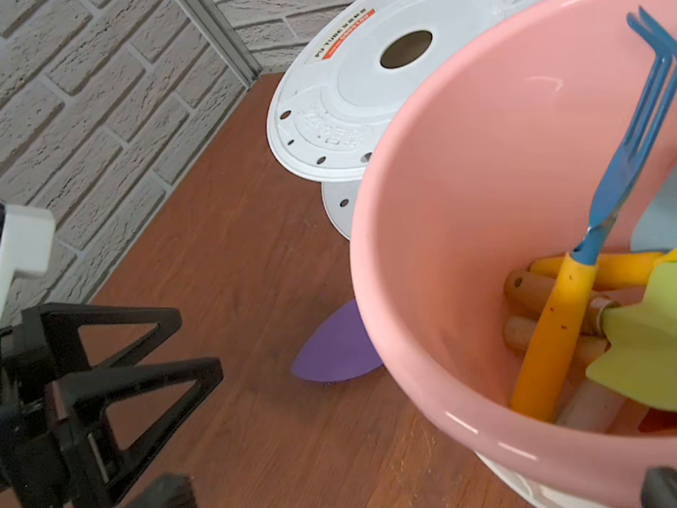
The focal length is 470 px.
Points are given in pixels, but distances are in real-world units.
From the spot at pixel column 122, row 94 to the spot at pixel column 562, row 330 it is 75 centimeters.
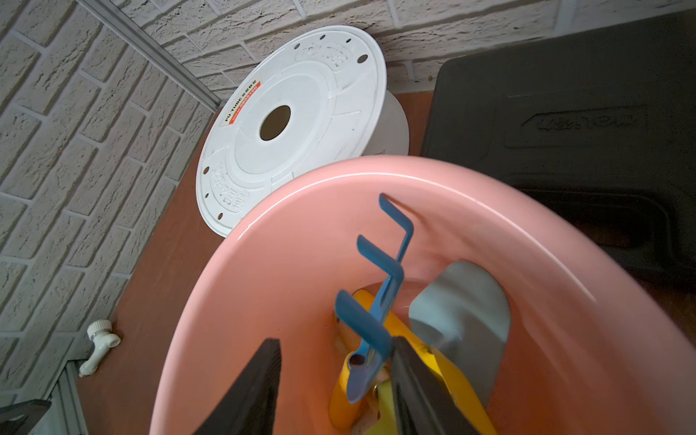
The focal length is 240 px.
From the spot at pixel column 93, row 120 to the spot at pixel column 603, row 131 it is 86 centimeters.
